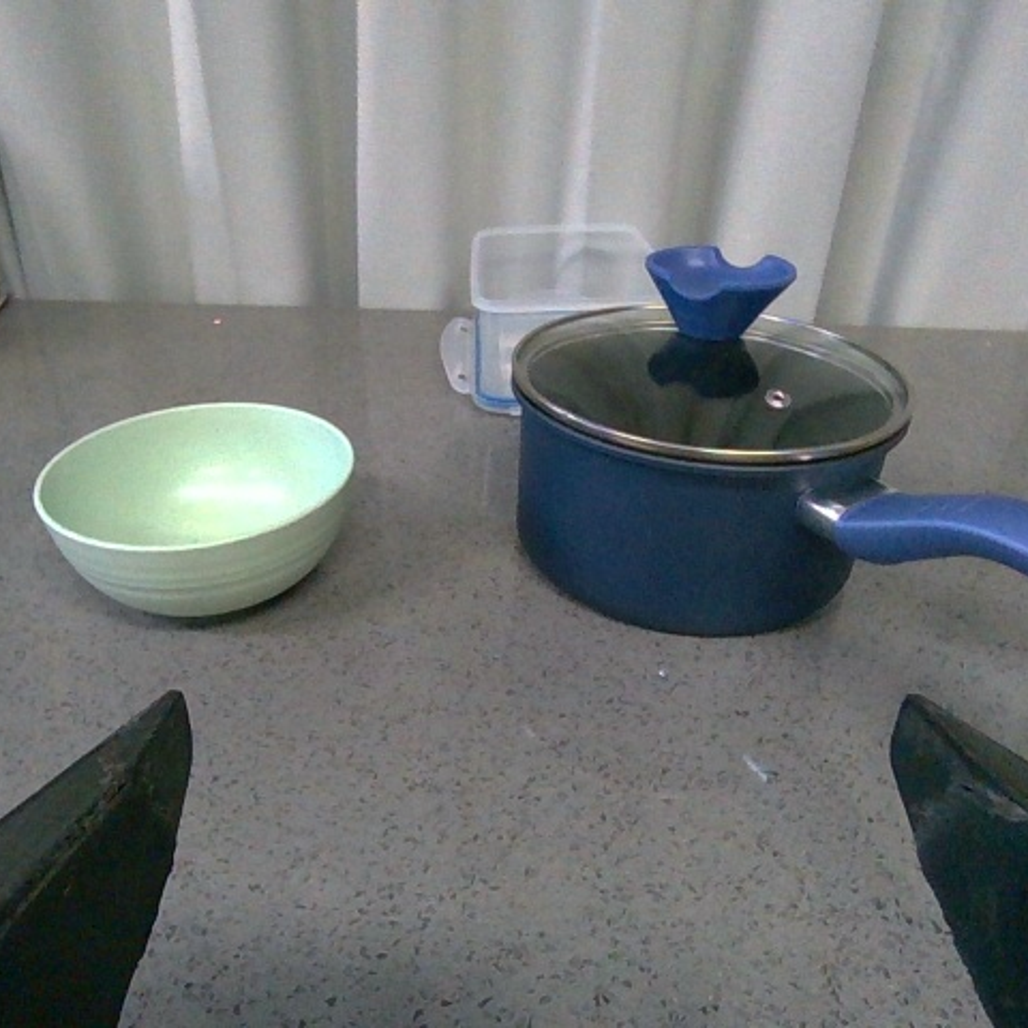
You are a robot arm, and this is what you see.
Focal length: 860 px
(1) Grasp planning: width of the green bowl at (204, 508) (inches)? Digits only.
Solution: 4.9
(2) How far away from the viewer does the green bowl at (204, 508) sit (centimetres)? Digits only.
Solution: 42.5
